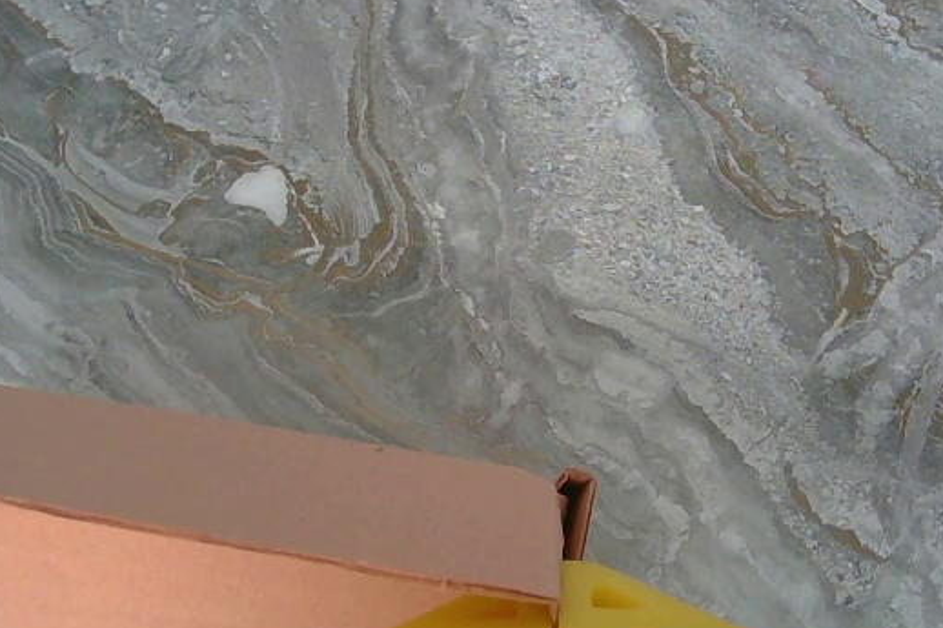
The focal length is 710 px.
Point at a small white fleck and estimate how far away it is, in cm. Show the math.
Position in the image: (257, 190)
Opposite edges: (239, 178), (286, 200)
Size in the image = √((286 − 239)² + (200 − 178)²) = 52 px
Physical size ≈ 1.8 cm
Distance from the camera = focal length × physical size / size in the image = 710 × 1.8 / 52 = 24.6 cm
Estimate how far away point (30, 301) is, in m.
0.22
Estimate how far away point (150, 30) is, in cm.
24.5
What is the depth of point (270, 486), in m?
0.10
